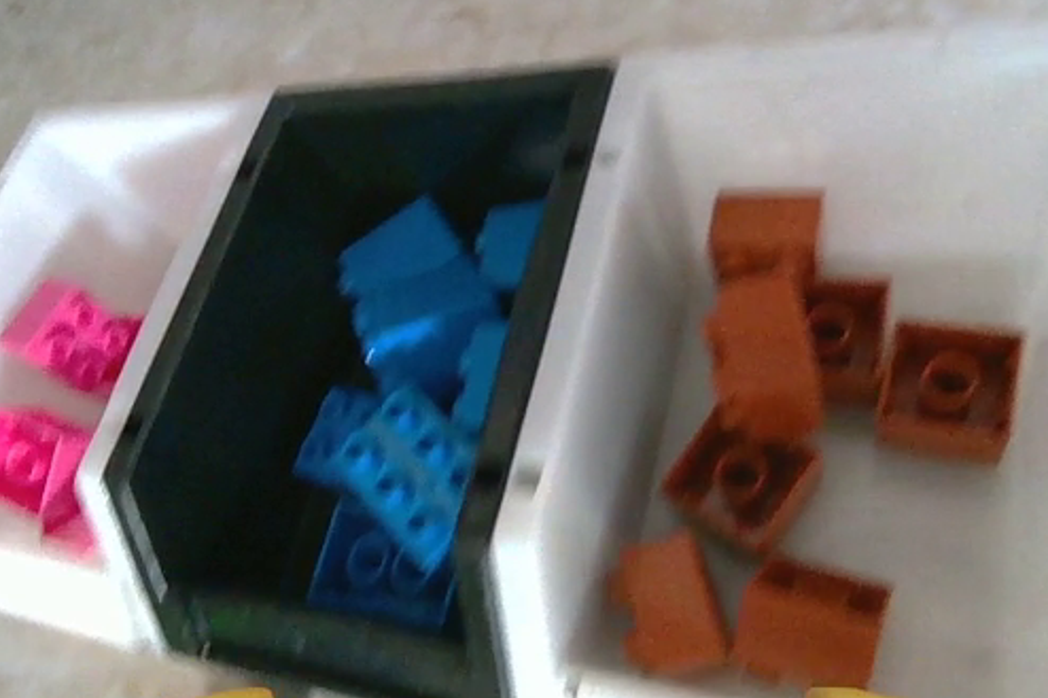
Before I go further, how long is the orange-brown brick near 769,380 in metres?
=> Roughly 0.043 meters
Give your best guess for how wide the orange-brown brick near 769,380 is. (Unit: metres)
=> Roughly 0.024 meters
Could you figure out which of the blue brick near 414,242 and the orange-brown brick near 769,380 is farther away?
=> The blue brick
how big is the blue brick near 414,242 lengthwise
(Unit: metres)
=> Roughly 0.043 meters
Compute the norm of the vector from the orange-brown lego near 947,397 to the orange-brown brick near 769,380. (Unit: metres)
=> Roughly 0.055 meters
